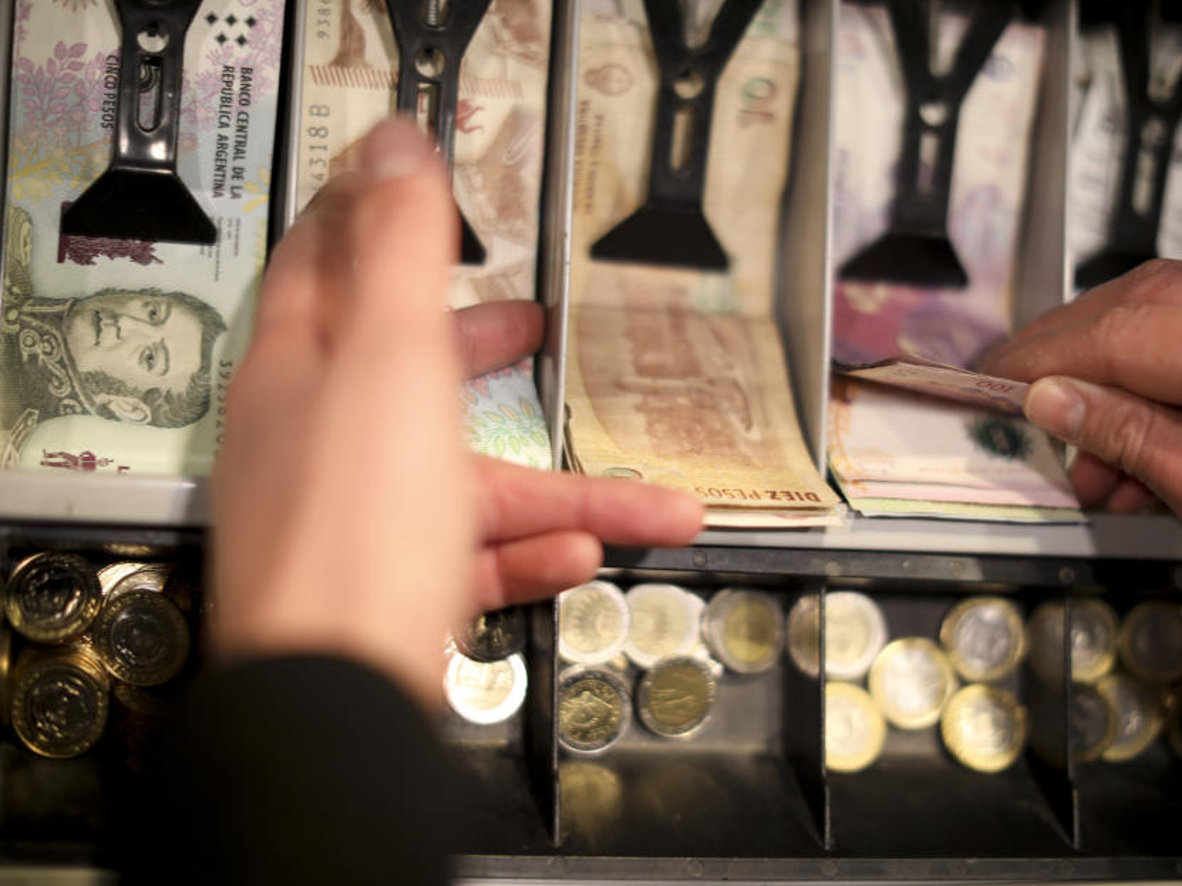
> What is the distance between the spot at (595, 652) and the bimetallic coin @ (59, 701), measured point to point? No need to be exact. Write numbers in words.
Twelve centimetres.
> How far does the bimetallic coin @ (59, 701) lie from the point of view of this shot? No need to be exact. Write numbers in words.
Thirty-two centimetres.
> Give me the range from the camera to the coin compartment @ (706, 772). No need to be exact. Write numbers in words.
Thirty-five centimetres.
> Depth of the spot at (595, 652) from the viewer? No need to be exact. Write numbers in words.
Thirty-four centimetres.
> Range to the spot at (438, 104)? No need to be exact. Write numbers in words.
Thirty-two centimetres.
> Tell me if the spot at (187, 245) is beyond 70 centimetres from the camera.
No.
> What distance separates the coin compartment @ (706, 772) from the spot at (187, 245)? No need to be exact. Write numbers in words.
Eighteen centimetres.
> Find the depth of the spot at (1037, 361). No need to be exact. Write numbers in words.
Thirty-one centimetres.
